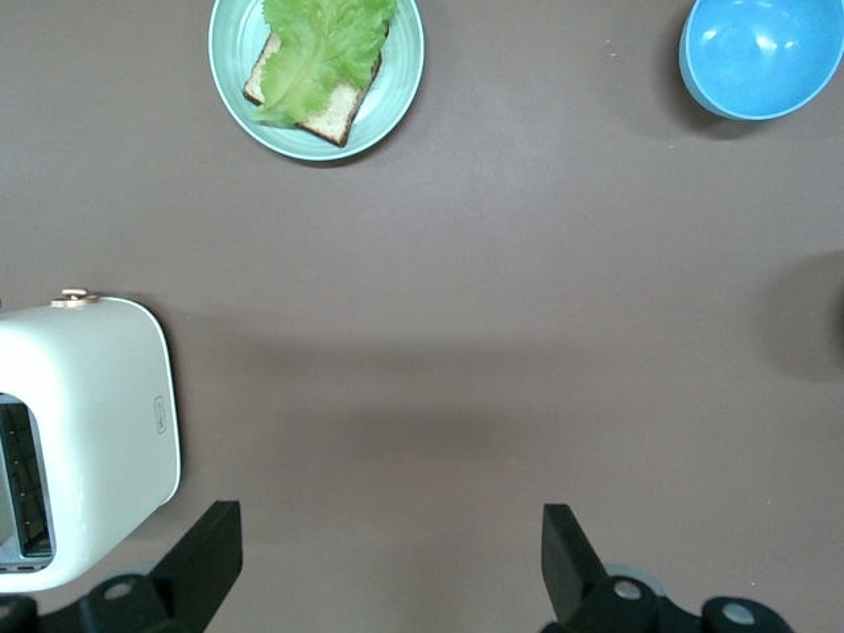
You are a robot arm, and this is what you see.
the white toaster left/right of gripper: left
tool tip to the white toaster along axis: 9.4 in
